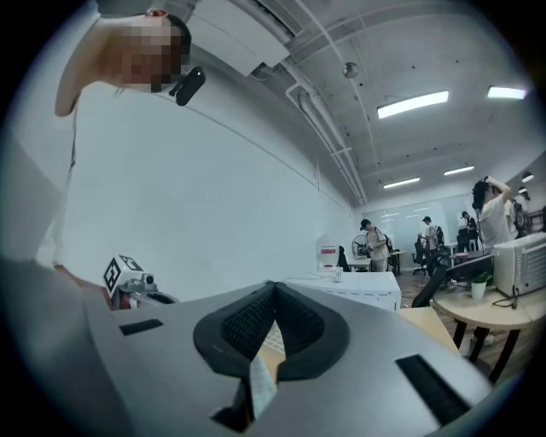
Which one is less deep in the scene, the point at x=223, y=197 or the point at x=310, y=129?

The point at x=223, y=197

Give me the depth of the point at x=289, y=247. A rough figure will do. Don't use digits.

One hundred thirty-four centimetres

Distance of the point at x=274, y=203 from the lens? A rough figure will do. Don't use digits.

One hundred twenty-seven centimetres

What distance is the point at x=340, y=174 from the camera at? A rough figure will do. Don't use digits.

Three hundred eighty centimetres

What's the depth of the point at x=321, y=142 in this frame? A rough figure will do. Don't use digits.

Two hundred fifty-eight centimetres

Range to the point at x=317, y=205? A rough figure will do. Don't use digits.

Two hundred seven centimetres

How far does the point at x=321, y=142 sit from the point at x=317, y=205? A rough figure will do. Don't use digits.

One hundred sixty-five centimetres

